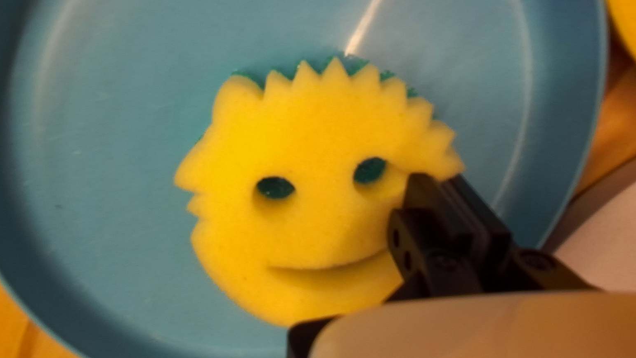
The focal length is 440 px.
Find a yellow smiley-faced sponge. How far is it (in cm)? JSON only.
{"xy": [303, 159], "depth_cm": 14.8}
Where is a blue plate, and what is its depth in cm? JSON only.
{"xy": [91, 71], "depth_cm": 16.4}
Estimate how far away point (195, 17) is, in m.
0.161
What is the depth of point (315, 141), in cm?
14.5
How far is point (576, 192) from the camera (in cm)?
22.6
